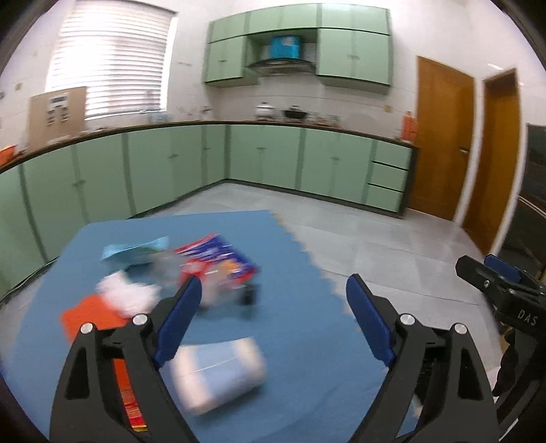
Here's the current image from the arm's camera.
### Is the spot at pixel 397,85 less than 4ft out from the lens?
a. No
b. Yes
a

### I need the depth offset of the spot at pixel 245,159 relative to the spot at pixel 229,240, please.
a. 3ft
b. 6ft
b

### Seen from the camera, which is farther off, the spot at pixel 382,155 or the spot at pixel 327,318?
a. the spot at pixel 327,318
b. the spot at pixel 382,155
b

### How far is the spot at pixel 234,127 from where the picture was taken?
a. 4ft
b. 33ft
c. 16ft
d. 7ft
d

### What's the spatial distance between the spot at pixel 234,127 and the spot at pixel 229,240?
a. 7ft
b. 4ft
c. 2ft
a

### Distance of the spot at pixel 382,155 relative to the spot at pixel 397,85?
a. 7ft
b. 1ft
c. 4ft
d. 2ft
c

